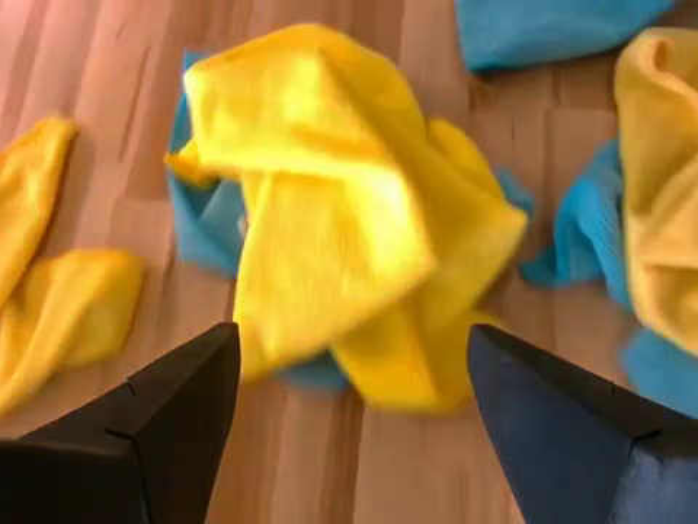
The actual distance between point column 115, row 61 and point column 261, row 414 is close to 26 centimetres.
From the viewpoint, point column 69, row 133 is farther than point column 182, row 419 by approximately 24 centimetres.
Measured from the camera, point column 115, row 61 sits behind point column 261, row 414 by 6 centimetres.
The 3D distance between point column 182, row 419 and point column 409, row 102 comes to 22 centimetres.
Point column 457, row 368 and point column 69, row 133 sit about 29 centimetres from each other.
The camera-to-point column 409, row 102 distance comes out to 26 centimetres.
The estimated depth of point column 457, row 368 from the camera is 24 centimetres.
